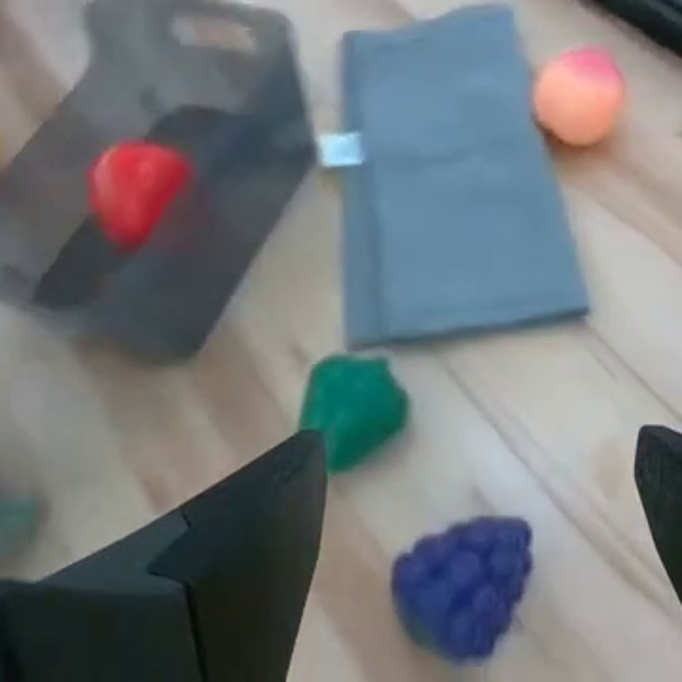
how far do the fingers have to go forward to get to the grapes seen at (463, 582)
about 86 mm
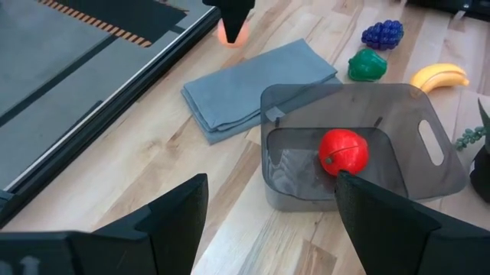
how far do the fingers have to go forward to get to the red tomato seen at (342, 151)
about 169 mm
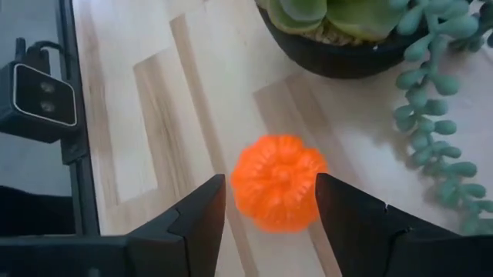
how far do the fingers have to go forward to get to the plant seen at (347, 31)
about 15 mm
